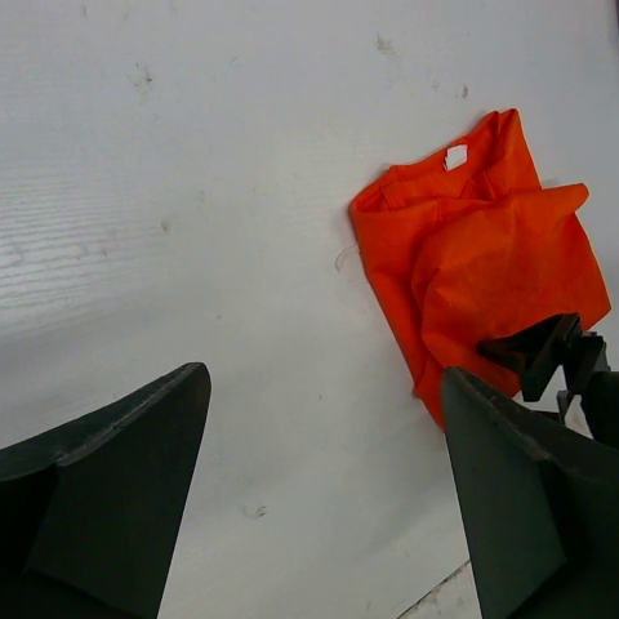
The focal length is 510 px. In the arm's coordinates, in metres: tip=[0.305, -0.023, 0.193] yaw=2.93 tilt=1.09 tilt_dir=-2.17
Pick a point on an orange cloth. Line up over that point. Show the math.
Orange cloth: at (475, 252)
Where the gripper would land: (156, 365)
Offset right in the picture ≈ 0.228 m
Offset up in the picture ≈ 0.088 m
Picture right, in the arm's axes = (cos(yaw), sin(yaw)) = (cos(2.93), sin(2.93)) = (-0.978, 0.210)
Picture up, in the arm's axes = (-sin(yaw), cos(yaw)) = (-0.210, -0.978)
Move = offset right × picture right + offset up × picture up = 0.228 × (-0.978, 0.210) + 0.088 × (-0.210, -0.978) = (-0.241, -0.038) m
New position = tip + move = (0.305, -0.023) + (-0.241, -0.038) = (0.064, -0.061) m
Length of the move = √((-0.241)² + (-0.038)²) = 0.244 m
Lined up before moving (within 0.02 m)? 0.244 ≥ 0.02, so no
